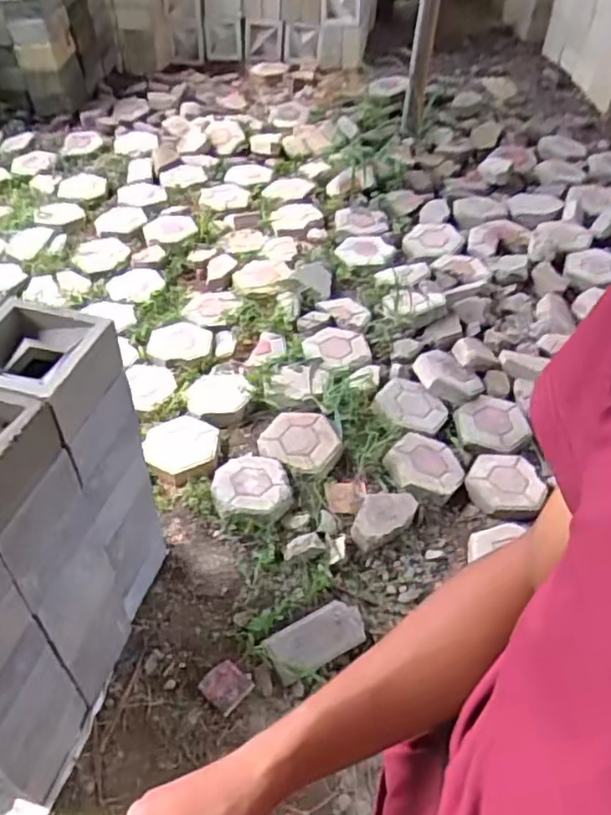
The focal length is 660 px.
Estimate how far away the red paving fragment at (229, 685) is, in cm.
137.3
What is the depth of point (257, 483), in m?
1.650
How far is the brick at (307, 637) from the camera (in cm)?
141.5
